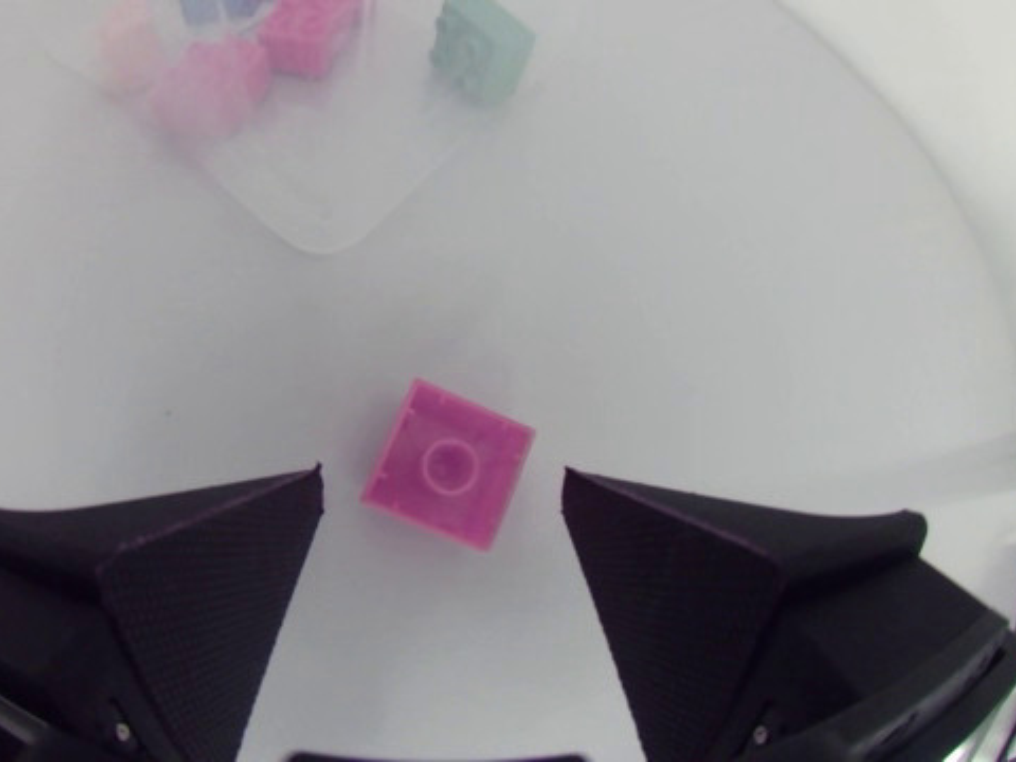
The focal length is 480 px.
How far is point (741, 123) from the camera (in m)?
0.197
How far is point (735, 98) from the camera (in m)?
0.204
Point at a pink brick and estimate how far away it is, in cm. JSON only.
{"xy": [210, 87], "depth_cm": 12.8}
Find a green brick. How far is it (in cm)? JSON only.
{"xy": [483, 41], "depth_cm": 13.7}
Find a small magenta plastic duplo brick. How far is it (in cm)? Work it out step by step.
Location: (456, 451)
Edges: (388, 439), (513, 491)
Size in the image = sqrt((513 - 388)^2 + (491 - 439)^2) = 135 px
True size: about 3.1 cm
Distance from the camera = focal length * true size / size in the image = 480 * 3.1 / 135 = 11.0 cm
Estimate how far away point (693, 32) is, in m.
0.219
